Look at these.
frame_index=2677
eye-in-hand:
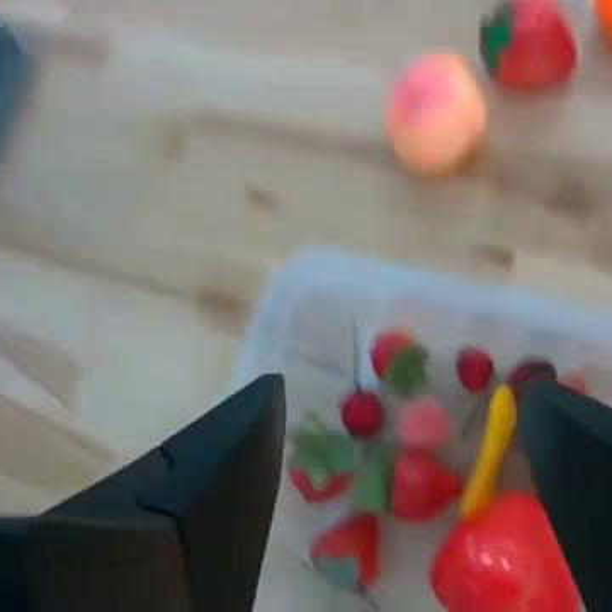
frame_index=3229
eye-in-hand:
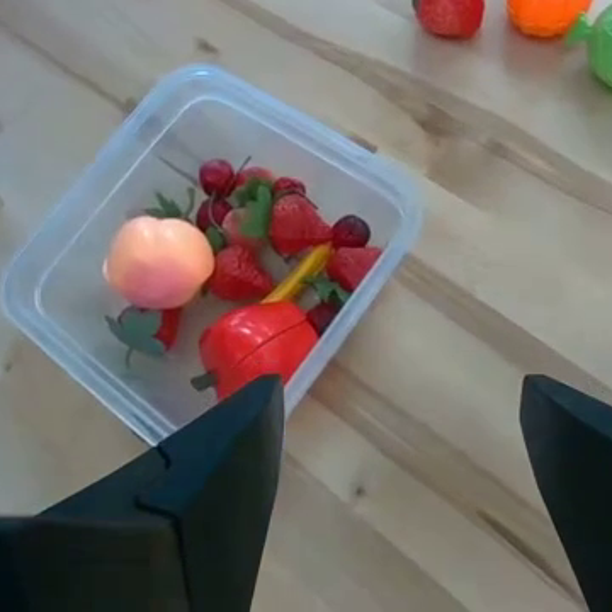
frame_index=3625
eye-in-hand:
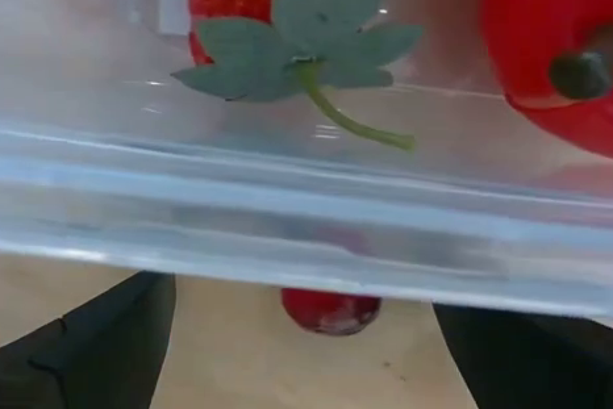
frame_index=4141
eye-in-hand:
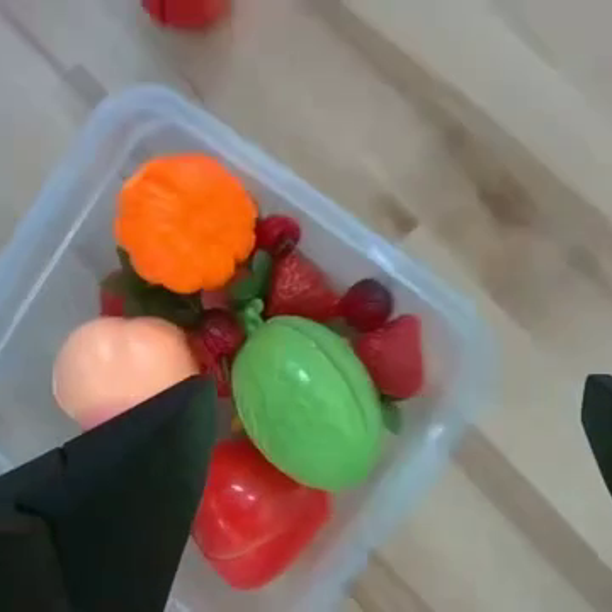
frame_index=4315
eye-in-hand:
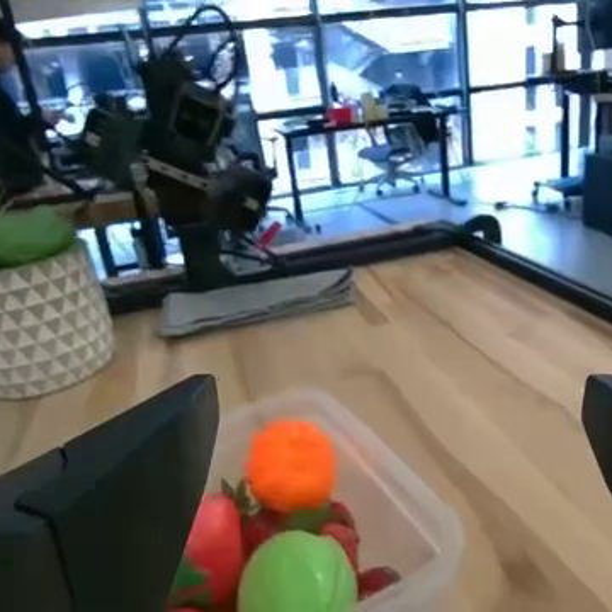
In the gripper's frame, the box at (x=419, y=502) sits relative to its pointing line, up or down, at 177 mm down.
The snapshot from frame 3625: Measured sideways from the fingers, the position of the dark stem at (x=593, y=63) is 33 mm right.
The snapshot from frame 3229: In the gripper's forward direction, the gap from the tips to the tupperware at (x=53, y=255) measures 188 mm.
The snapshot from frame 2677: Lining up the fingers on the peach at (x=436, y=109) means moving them 23 mm right and 50 mm up.
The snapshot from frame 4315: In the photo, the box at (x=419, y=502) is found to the right of the gripper.
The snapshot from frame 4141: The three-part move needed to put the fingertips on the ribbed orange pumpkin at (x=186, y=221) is 75 mm left, 14 mm up and 101 mm forward.
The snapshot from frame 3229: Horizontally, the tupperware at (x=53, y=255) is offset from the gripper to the left.
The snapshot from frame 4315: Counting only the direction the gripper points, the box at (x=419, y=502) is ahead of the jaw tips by 180 mm.
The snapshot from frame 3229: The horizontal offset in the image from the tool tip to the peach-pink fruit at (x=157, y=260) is 115 mm left.
